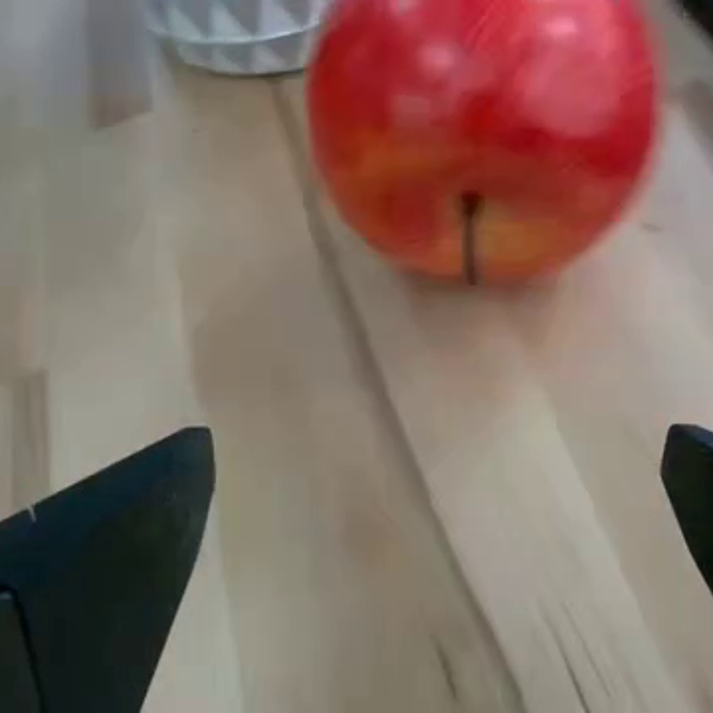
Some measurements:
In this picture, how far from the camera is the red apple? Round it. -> 13 centimetres
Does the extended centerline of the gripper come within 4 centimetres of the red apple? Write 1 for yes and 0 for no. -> 0
